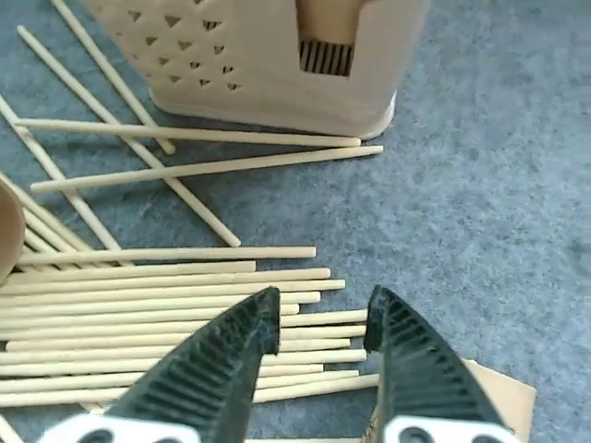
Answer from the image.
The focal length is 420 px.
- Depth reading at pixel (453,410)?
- Around 8.1 cm.
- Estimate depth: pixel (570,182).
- The camera is 23.1 cm from pixel (570,182).
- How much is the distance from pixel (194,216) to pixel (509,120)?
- About 18.7 cm, straight-line.
